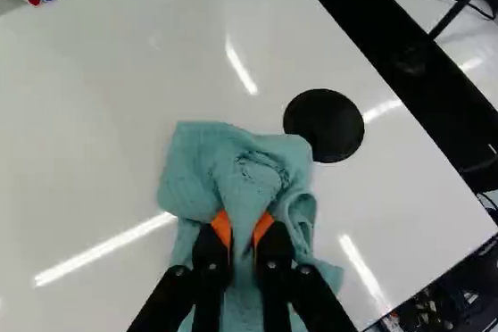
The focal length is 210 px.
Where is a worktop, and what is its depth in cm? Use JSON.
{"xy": [82, 136], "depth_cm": 23.0}
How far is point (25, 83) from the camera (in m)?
0.245
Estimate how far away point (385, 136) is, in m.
0.236
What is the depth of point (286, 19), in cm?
27.3
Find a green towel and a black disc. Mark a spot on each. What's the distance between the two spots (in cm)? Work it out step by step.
Green towel: at (189, 164), depth ≈ 19.9 cm
Black disc: at (325, 125), depth ≈ 23.6 cm
Gap across the image ≈ 14.8 cm
Depth gap = 23.6 − 19.9 = 3.7 cm
Distance = √(gap across the image² + depth gap²) = √(14.8² + 3.7²) = 15.3 cm
